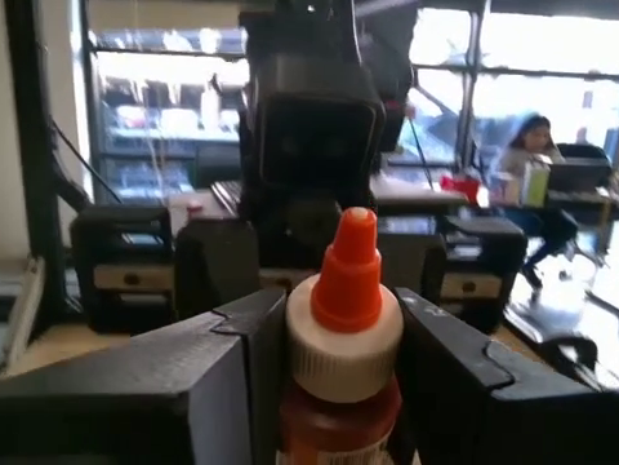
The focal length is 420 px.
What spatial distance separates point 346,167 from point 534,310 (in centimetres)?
311.2

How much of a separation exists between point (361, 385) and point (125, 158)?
3634 mm

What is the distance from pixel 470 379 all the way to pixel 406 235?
9.8 cm

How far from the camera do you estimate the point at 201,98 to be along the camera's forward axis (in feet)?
10.675

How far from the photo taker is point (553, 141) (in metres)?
2.763

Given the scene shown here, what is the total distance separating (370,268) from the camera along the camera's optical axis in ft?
0.274

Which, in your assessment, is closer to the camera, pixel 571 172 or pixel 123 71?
pixel 571 172

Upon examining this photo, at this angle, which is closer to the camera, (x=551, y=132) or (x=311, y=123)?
(x=311, y=123)

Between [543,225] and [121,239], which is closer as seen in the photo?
[121,239]

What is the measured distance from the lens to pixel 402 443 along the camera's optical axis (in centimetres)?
10.9

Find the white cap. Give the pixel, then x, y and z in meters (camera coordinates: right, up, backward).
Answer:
[306,348], at (-0.001, -0.024, -0.086)

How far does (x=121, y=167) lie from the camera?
335.5 centimetres

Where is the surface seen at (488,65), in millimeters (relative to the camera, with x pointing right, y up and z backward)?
(1358, 1273, -3199)

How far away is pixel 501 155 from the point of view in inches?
106.66

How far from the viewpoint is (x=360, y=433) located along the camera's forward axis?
0.300 ft

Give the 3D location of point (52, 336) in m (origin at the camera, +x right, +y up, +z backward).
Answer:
(-0.375, -0.151, -0.599)

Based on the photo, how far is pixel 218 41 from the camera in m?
3.189

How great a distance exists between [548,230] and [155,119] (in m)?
2.974
